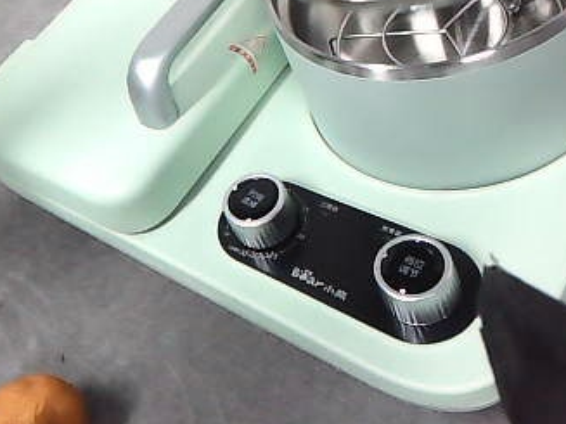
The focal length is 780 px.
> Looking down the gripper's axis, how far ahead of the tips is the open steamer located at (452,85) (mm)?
193 mm
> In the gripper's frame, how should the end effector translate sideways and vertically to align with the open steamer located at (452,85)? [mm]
right by 106 mm; down by 33 mm
